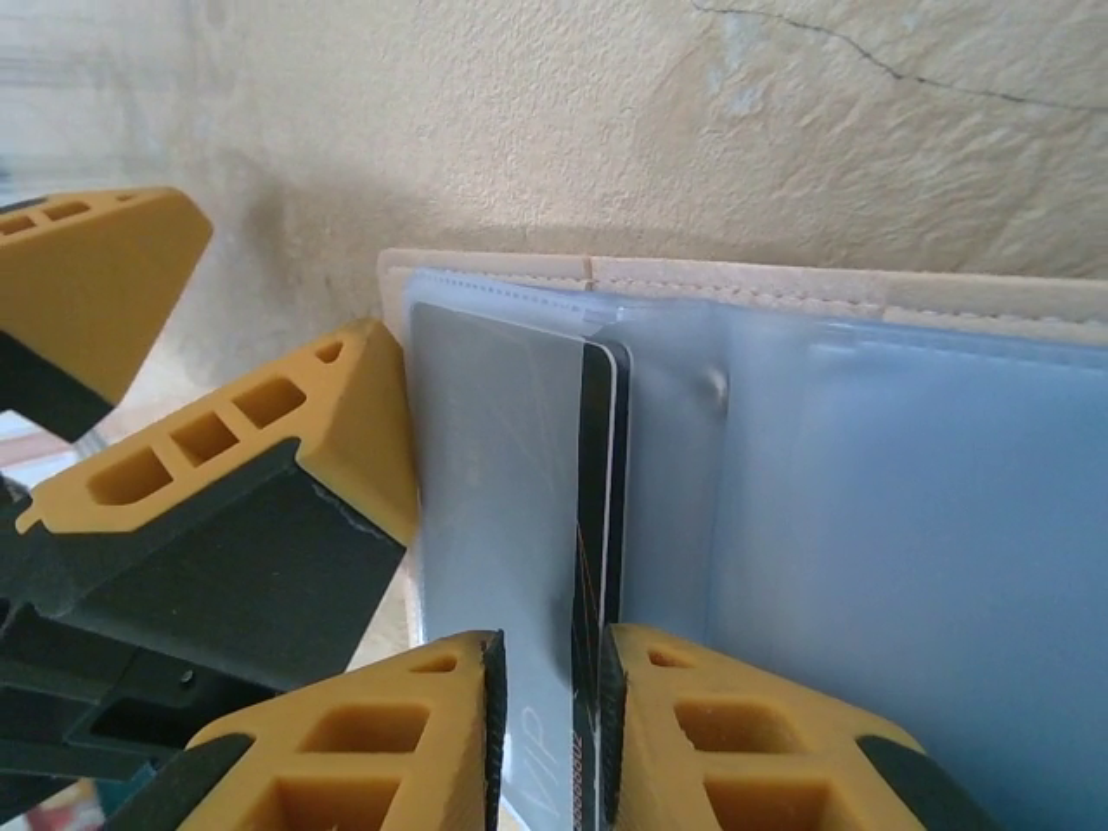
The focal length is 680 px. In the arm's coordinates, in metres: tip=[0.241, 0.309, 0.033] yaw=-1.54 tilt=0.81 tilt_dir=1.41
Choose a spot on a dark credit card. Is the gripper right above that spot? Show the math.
Dark credit card: pixel (599, 502)
Spot straight below the gripper: (604, 625)
Offset right in the picture ≈ -0.002 m
Offset up in the picture ≈ 0.018 m
Picture right, in the arm's axes = (cos(yaw), sin(yaw)) = (cos(-1.54), sin(-1.54)) = (0.031, -1.000)
Picture up, in the arm's axes = (-sin(yaw), cos(yaw)) = (1.000, 0.031)
Move = offset right × picture right + offset up × picture up = -0.002 × (0.031, -1.000) + 0.018 × (1.000, 0.031) = (0.018, 0.003) m
New position = tip + move = (0.241, 0.309) + (0.018, 0.003) = (0.259, 0.312) m
Distance to move = √(0.018² + 0.003²) = 0.018 m
Lined up (within 0.02 m)? 0.018 < 0.02, so yes
